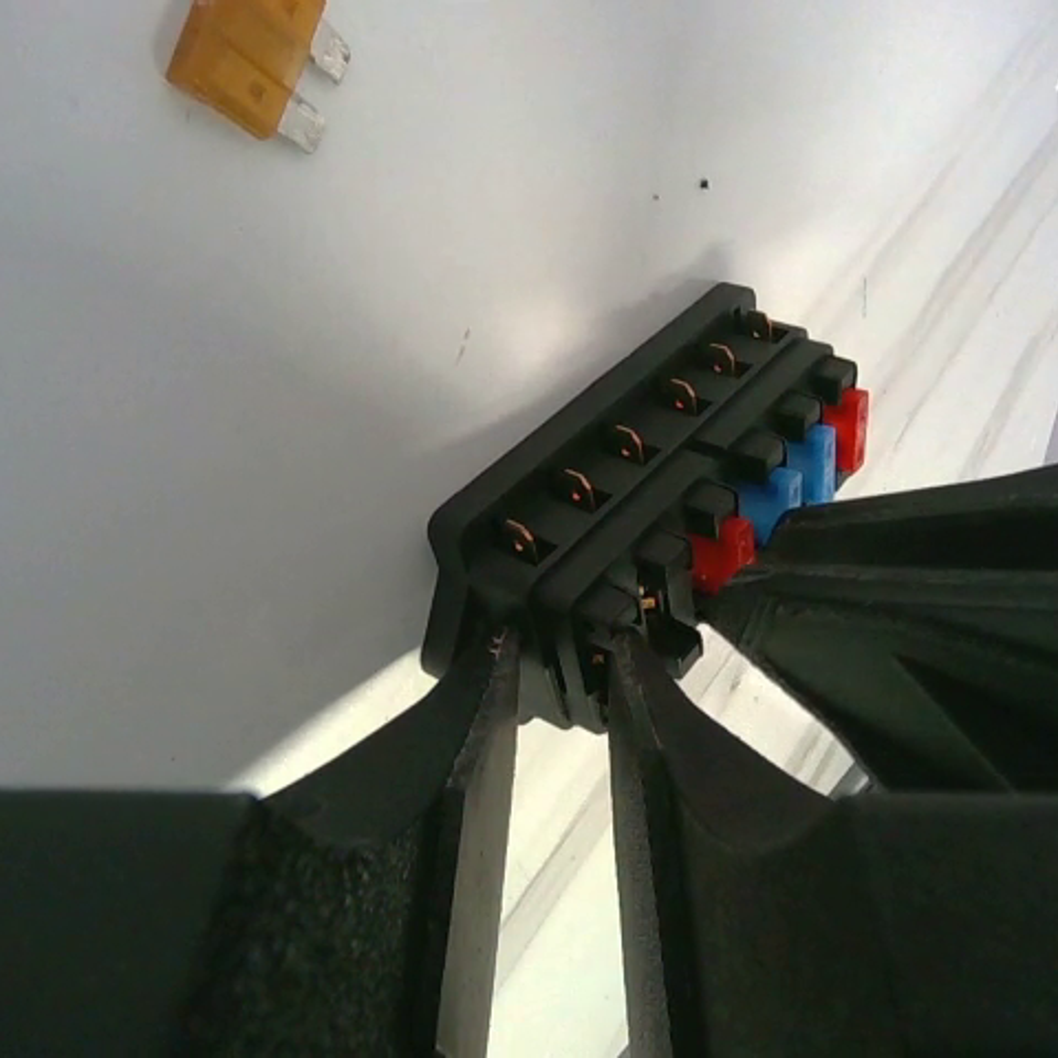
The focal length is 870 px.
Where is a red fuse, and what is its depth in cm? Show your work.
Pixel: (847, 417)
Edges: (845, 391), (845, 470)
Apparent size = 470 - 391 = 79 px
Actual size ~ 1.8 cm
Depth = focal length * actual size / apparent size = 870 * 1.8 / 79 = 19.8 cm
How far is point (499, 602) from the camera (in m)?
0.142
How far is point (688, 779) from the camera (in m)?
0.083
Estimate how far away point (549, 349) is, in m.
0.154
